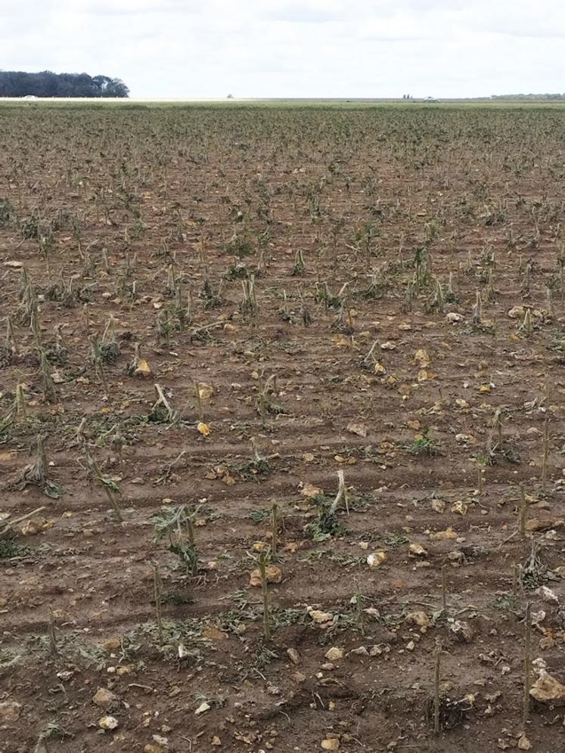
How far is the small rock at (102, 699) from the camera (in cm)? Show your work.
Edges: (94, 693), (114, 703)
Actual size ≈ 9.1 cm
Size in pixels = √((114 − 94)² + (703 − 693)²) = 22 px
Focal length ≈ 720 px
Distance from the camera = focal length × actual size ÷ size in pixels = 720 × 9.1 ÷ 22 = 297.8 cm
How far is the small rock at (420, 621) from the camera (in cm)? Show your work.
Edges: (407, 614), (428, 630)
Actual size ≈ 12.4 cm
Size in pixels = √((428 − 407)² + (630 − 614)²) = 26 px
Distance from the camera = focal length × actual size ÷ size in pixels = 720 × 12.4 ÷ 26 = 343.4 cm
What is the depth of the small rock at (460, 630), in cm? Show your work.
Edges: (448, 631), (472, 631)
Actual size ≈ 10.8 cm
Size in pixels = 472 − 448 = 24 px
Distance from the camera = focal length × actual size ÷ size in pixels = 720 × 10.8 ÷ 24 = 324.0 cm
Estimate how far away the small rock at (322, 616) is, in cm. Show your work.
Edges: (308, 613), (332, 620)
Actual size ≈ 12.1 cm
Size in pixels = √((332 − 308)² + (620 − 613)²) = 25 px
Distance from the camera = focal length × actual size ÷ size in pixels = 720 × 12.1 ÷ 25 = 348.5 cm
